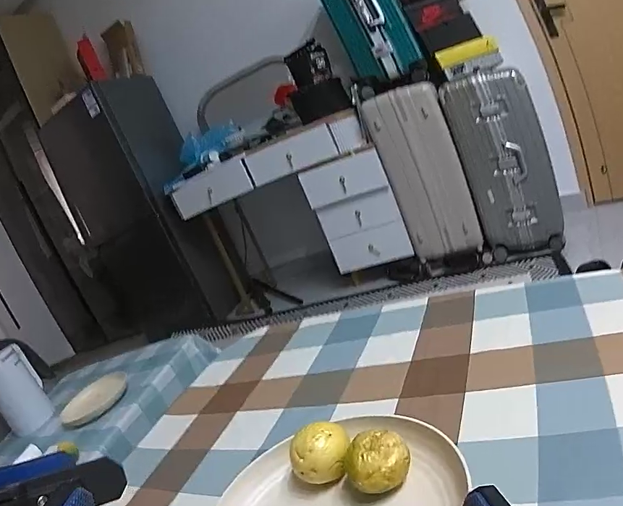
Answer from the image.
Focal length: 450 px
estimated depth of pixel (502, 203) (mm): 1672
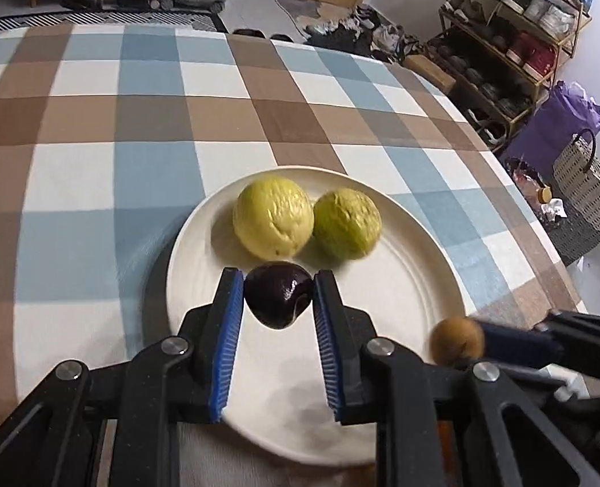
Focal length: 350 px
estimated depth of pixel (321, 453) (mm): 159
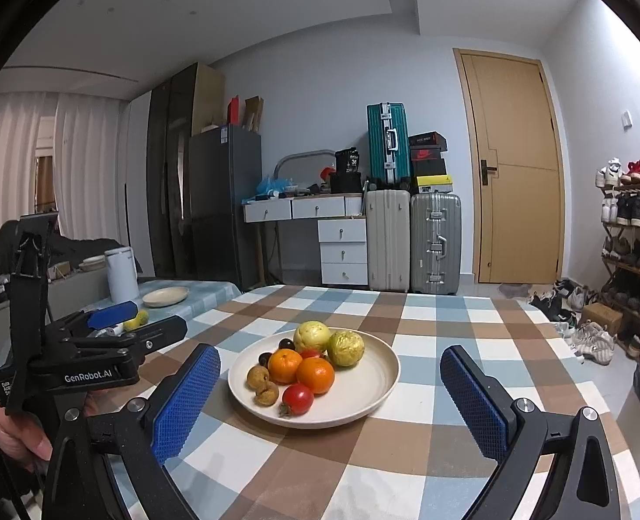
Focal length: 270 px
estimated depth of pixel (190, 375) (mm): 82
